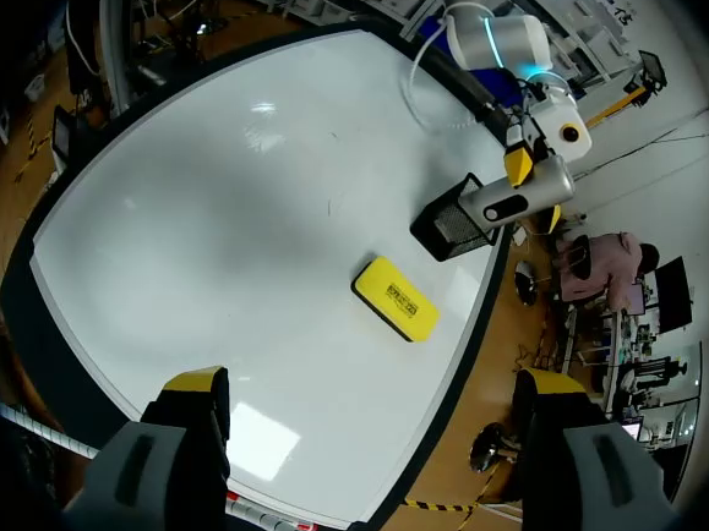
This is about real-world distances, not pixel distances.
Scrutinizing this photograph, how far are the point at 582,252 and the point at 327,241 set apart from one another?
5.346 feet

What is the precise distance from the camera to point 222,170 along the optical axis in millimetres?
270

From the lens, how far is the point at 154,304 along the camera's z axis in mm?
207

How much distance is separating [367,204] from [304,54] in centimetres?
35.7

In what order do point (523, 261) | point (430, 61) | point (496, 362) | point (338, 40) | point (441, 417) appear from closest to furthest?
point (441, 417) < point (338, 40) < point (430, 61) < point (496, 362) < point (523, 261)

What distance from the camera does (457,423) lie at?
1188 mm

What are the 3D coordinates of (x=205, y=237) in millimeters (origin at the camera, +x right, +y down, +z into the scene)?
(-163, -29, 246)

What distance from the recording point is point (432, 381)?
309 millimetres

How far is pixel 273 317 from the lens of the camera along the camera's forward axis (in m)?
0.26

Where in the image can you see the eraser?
(394, 299)

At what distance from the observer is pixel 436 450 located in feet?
3.59

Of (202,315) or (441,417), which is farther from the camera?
(441,417)

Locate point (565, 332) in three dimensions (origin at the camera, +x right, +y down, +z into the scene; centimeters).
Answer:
(192.5, 63.3, 173.6)

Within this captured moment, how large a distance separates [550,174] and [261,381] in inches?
13.82

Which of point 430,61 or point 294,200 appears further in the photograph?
point 430,61

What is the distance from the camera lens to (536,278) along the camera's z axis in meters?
1.85

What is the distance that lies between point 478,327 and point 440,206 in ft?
0.66

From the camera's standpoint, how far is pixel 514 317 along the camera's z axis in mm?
1596
